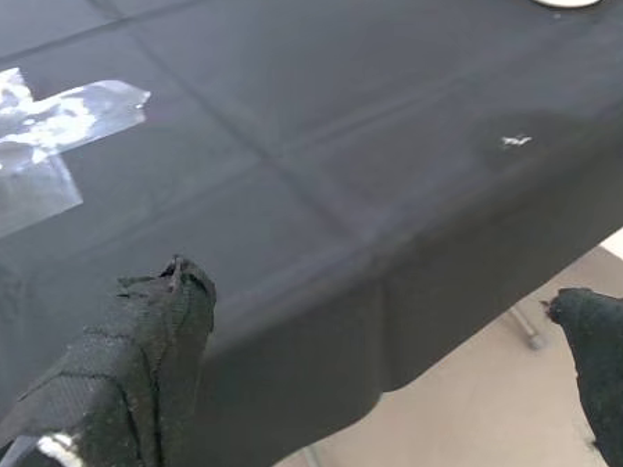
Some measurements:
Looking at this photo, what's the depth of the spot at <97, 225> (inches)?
Around 9.5 inches
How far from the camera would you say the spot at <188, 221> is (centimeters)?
Around 23.7 centimeters
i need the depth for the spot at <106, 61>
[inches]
Around 13.3 inches
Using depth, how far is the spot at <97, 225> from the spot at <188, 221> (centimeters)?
Around 3.8 centimeters
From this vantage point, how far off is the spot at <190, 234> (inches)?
Around 9.1 inches
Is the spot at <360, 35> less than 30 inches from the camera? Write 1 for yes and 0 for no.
1
